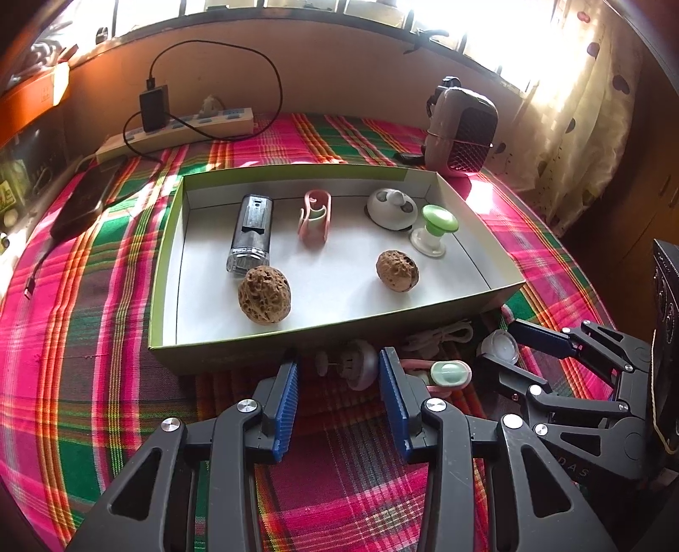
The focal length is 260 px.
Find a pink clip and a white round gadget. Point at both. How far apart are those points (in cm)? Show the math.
Pink clip: at (314, 217), depth ≈ 19.5 cm
White round gadget: at (392, 209), depth ≈ 21.0 cm
Difference in the image plane ≈ 6.5 cm
Depth difference = 21.0 − 19.5 = 1.5 cm
Total distance = √(difference in the image plane² + depth difference²) = √(6.5² + 1.5²) = 6.7 cm
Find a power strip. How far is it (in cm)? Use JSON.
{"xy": [227, 123], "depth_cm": 28.7}
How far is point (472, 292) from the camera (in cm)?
19.2
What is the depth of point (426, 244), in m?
0.21
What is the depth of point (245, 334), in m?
0.14
